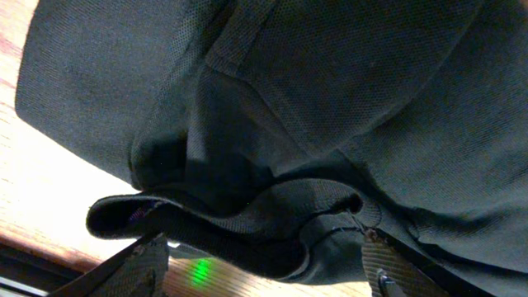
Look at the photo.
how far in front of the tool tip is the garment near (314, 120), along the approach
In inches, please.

0.9 inches

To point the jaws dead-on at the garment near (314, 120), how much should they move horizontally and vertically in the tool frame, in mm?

right 19 millimetres; up 38 millimetres

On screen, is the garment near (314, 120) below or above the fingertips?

above

